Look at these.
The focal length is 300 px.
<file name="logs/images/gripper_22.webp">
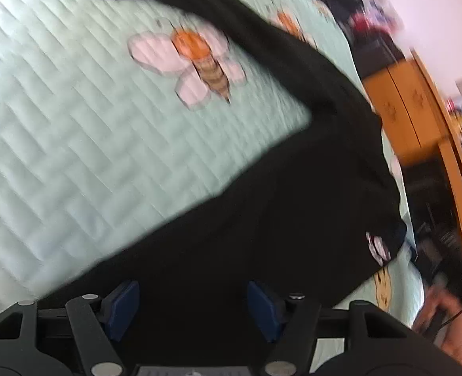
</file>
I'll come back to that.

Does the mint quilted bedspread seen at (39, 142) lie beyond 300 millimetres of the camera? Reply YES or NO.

NO

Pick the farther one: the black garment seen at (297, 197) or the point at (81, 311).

Between the black garment seen at (297, 197) and the point at (81, 311), the one lying at greater depth is the black garment seen at (297, 197).

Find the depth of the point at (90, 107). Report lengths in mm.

The point at (90, 107) sits 174 millimetres from the camera.

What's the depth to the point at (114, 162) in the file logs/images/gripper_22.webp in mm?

The camera is separated from the point at (114, 162) in the file logs/images/gripper_22.webp by 175 millimetres.

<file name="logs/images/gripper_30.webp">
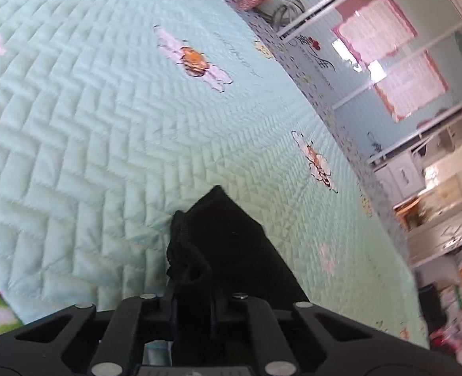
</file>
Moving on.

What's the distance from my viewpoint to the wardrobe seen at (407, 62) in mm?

The distance from the camera to the wardrobe seen at (407, 62) is 1991 millimetres.

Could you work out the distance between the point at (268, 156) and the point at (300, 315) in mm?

From the point at (268, 156) to the point at (300, 315) it is 345 millimetres.

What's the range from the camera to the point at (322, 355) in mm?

In camera coordinates, the point at (322, 355) has a depth of 64 millimetres.

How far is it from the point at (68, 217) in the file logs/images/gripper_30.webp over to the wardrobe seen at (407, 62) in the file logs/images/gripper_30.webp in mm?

The real-world distance between the point at (68, 217) in the file logs/images/gripper_30.webp and the wardrobe seen at (407, 62) in the file logs/images/gripper_30.webp is approximately 2669 millimetres.

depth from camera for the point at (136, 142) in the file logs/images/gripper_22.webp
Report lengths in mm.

The point at (136, 142) in the file logs/images/gripper_22.webp sits 190 millimetres from the camera.

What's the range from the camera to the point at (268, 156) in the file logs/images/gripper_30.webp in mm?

The estimated depth of the point at (268, 156) in the file logs/images/gripper_30.webp from the camera is 417 millimetres.

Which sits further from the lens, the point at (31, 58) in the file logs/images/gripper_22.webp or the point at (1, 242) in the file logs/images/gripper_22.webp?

Of the point at (1, 242) in the file logs/images/gripper_22.webp and the point at (31, 58) in the file logs/images/gripper_22.webp, the one farther from the camera is the point at (31, 58) in the file logs/images/gripper_22.webp.

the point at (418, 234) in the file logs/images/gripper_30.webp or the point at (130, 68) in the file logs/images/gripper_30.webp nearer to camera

In the comparison between the point at (418, 234) in the file logs/images/gripper_30.webp and the point at (130, 68) in the file logs/images/gripper_30.webp, the closer to the camera is the point at (130, 68) in the file logs/images/gripper_30.webp.

